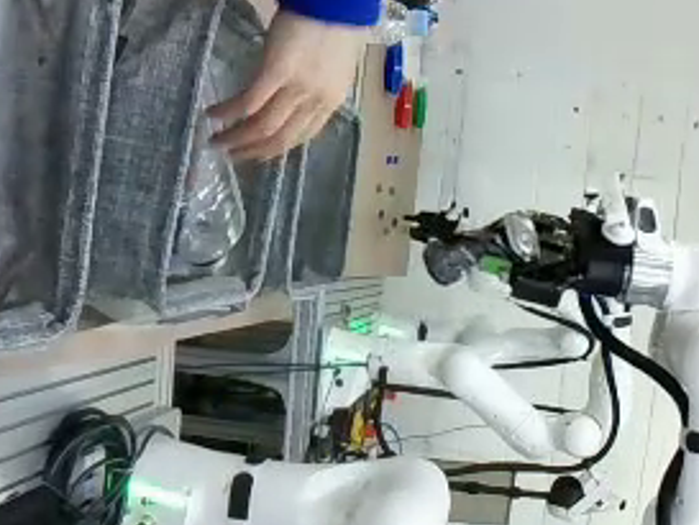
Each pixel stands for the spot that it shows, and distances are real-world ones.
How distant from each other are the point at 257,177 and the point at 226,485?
41.1 cm

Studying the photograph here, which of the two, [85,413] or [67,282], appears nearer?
[67,282]

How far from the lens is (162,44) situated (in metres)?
0.568

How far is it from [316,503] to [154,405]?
0.274 meters

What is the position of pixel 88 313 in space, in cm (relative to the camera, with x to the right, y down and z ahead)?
(-17.4, 3.2, 60.1)

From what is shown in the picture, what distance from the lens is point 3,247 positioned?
515mm

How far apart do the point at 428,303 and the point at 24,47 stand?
2.652 m

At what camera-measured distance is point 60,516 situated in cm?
76.9

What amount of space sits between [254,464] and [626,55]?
2.551 m

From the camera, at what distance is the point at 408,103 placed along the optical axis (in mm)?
2536

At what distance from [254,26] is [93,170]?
24.4 cm

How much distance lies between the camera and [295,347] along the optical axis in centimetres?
200.3

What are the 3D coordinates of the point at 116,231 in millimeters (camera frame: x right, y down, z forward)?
(-145, -21, 569)

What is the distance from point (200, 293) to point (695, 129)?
2810 mm

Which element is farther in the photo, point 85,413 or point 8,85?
point 85,413

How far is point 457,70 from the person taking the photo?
3293mm

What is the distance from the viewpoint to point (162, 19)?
0.575 metres

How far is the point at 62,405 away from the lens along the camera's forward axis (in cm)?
94.5

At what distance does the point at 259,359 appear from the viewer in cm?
217.1

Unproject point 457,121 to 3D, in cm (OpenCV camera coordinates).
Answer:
(38.3, -50.8, 329.5)
